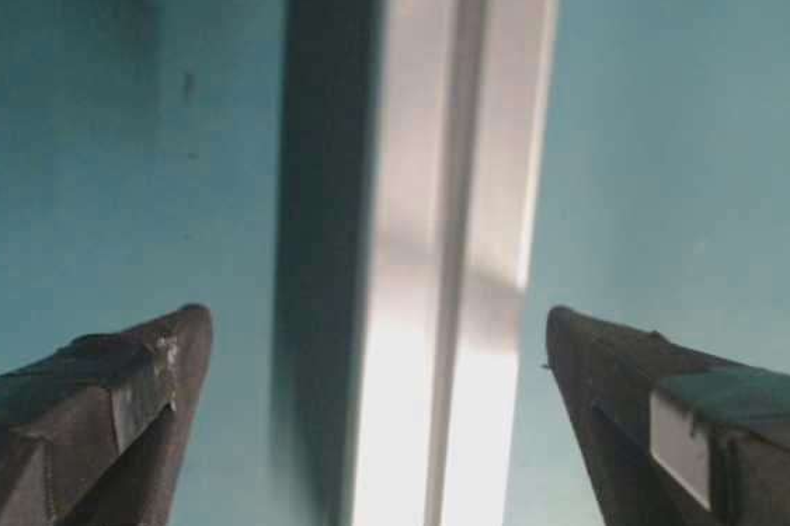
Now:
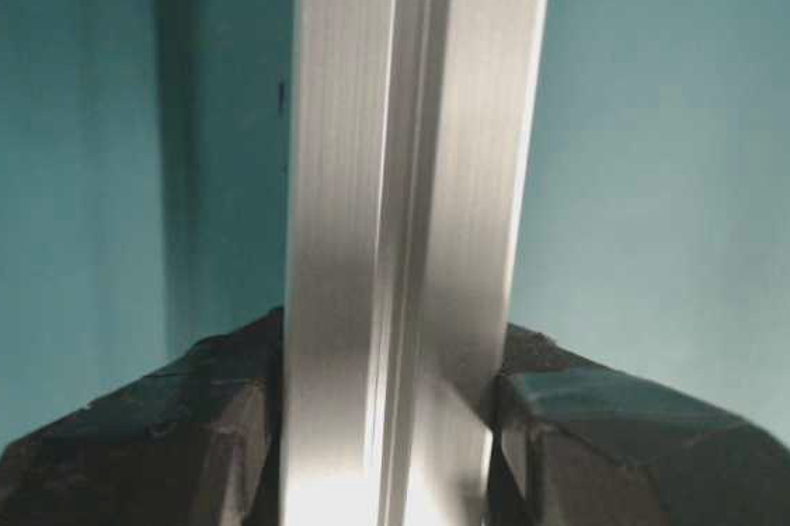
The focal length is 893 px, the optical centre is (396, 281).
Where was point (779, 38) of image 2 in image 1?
[640, 2]
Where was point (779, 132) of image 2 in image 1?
[647, 91]
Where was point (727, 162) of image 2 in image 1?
[600, 119]
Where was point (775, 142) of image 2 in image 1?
[644, 100]
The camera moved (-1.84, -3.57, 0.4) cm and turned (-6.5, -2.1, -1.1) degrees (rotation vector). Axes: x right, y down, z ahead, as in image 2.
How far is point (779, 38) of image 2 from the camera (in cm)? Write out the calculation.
In image 1: (640, 2)
Lens distortion: small
Without the rotation = (640, 2) rotated by (6.5, 2.1, 1.1) degrees = (694, -112)
Shift in y = -112 − 38 = -150 px
Pixels from centre = -112 − 281 = -393 px
Depth = (focal length × move down − pixels from centre × move ahead) ÷ shift = (893 × (-3.57) − (-393) × 0.4) ÷ (-150) = (-3188.01 − (-157.2)) ÷ (-150) = -3030.81 ÷ (-150) = 20.2 cm
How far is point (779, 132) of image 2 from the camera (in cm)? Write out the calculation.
In image 1: (647, 91)
Lens distortion: small
Without the rotation = (647, 91) rotated by (6.5, 2.1, 1.1) degrees = (696, -15)
Shift in y = -15 − 132 = -147 px
Pixels from centre = -15 − 281 = -296 px
Depth = (focal length × move down − pixels from centre × move ahead) ÷ shift = (893 × (-3.57) − (-296) × 0.4) ÷ (-147) = (-3188.01 − (-118.4)) ÷ (-147) = -3069.61 ÷ (-147) = 20.9 cm
